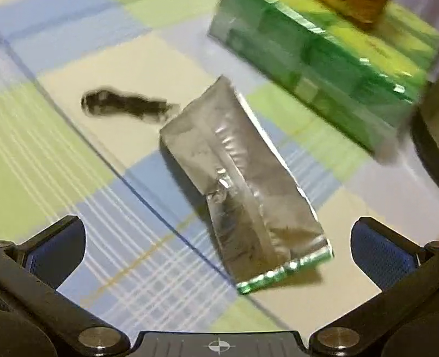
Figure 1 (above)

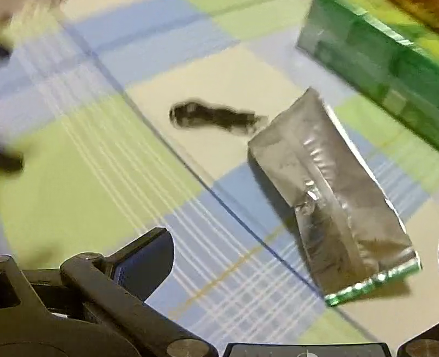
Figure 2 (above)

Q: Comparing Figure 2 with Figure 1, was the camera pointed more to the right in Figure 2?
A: No
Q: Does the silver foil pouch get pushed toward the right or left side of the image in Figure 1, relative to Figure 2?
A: Left
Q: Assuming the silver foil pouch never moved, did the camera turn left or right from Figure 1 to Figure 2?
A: Left
